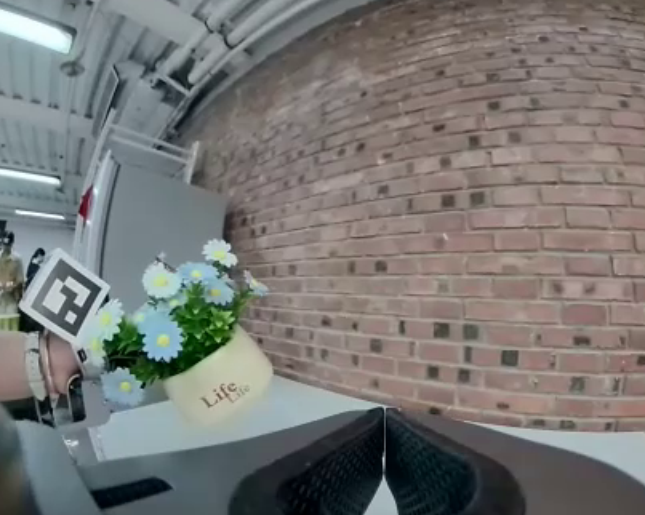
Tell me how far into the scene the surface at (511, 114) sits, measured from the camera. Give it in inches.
20.1
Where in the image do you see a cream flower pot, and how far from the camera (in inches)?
(218, 386), 8.3 inches
